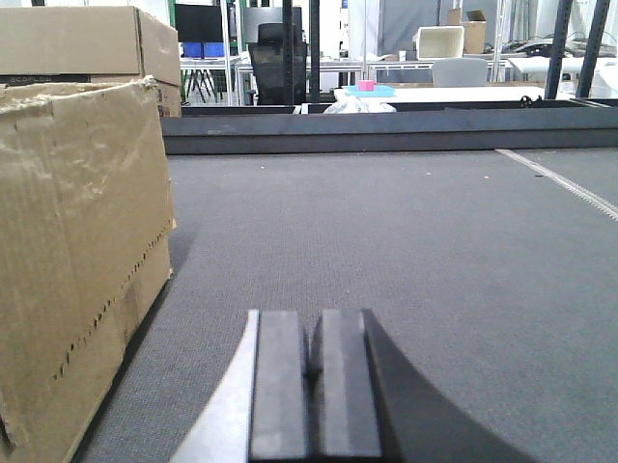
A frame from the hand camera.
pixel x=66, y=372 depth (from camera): 11 inches.
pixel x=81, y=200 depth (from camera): 12 inches.
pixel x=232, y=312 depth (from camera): 17 inches.
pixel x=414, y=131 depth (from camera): 44 inches.
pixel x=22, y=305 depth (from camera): 9 inches.
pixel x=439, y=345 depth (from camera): 14 inches.
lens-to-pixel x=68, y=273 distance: 11 inches.
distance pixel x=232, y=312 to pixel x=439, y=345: 7 inches.
